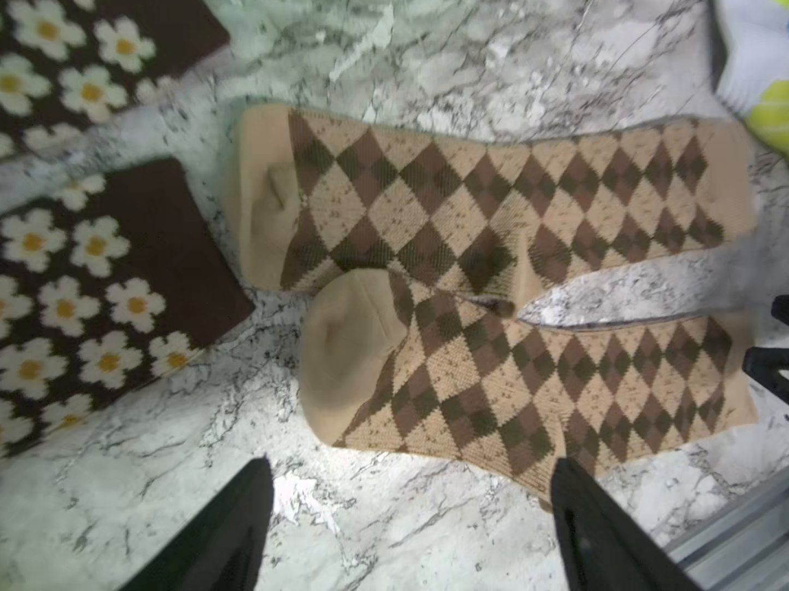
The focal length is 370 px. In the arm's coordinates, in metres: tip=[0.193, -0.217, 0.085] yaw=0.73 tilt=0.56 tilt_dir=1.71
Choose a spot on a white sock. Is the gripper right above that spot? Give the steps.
White sock: at (786, 87)
Where the gripper would land: (357, 397)
Error right in the image ≈ 0.282 m
Error up in the image ≈ 0.159 m
Image right, in the arm's axes = (cos(yaw), sin(yaw)) = (cos(0.73), sin(0.73)) = (0.745, 0.667)
Image up, in the arm's axes = (-sin(yaw), cos(yaw)) = (-0.667, 0.745)
Move = error right · image right + error up · image up = 0.282 · (0.745, 0.667) + 0.159 · (-0.667, 0.745) = (0.104, 0.307) m
New position = tip + move = (0.193, -0.217) + (0.104, 0.307) = (0.297, 0.090) m
Distance to move = √(0.104² + 0.307²) = 0.324 m
Lined up (within 0.02 m)? 0.324 ≥ 0.02, so no
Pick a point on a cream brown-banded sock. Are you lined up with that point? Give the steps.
Cream brown-banded sock: at (428, 377)
Where the gripper would land: (357, 397)
Error right in the image ≈ 0.038 m
Error up in the image ≈ -0.001 m
Image right, in the arm's axes = (cos(yaw), sin(yaw)) = (cos(0.73), sin(0.73)) = (0.745, 0.667)
Image up, in the arm's axes = (-sin(yaw), cos(yaw)) = (-0.667, 0.745)
Move = error right · image right + error up · image up = 0.038 · (0.745, 0.667) + (-0.001) · (-0.667, 0.745) = (0.029, 0.025) m
New position = tip + move = (0.193, -0.217) + (0.029, 0.025) = (0.222, -0.192) m
Distance to move = √(0.029² + 0.025²) = 0.038 m
Lined up (within 0.02 m)? 0.038 ≥ 0.02, so no
